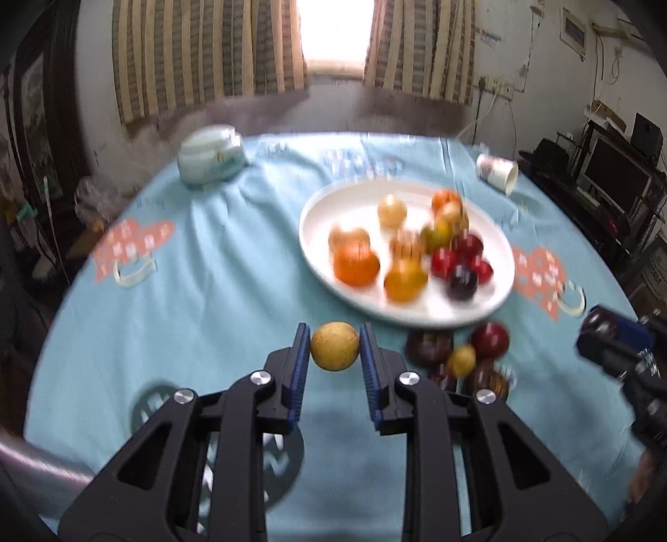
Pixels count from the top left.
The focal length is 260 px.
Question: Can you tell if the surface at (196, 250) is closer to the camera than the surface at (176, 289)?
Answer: No.

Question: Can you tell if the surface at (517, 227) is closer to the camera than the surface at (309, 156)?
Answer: Yes.

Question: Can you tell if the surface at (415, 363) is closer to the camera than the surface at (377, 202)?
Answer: Yes.

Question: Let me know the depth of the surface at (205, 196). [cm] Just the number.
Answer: 37.8

